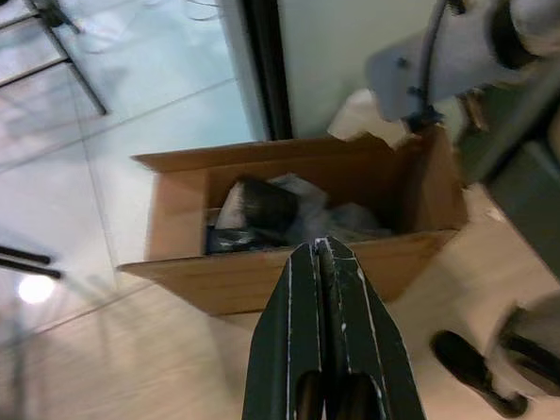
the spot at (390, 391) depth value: 61 mm
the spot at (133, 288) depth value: 843 mm
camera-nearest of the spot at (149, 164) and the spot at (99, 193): the spot at (149, 164)
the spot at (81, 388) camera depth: 776 mm
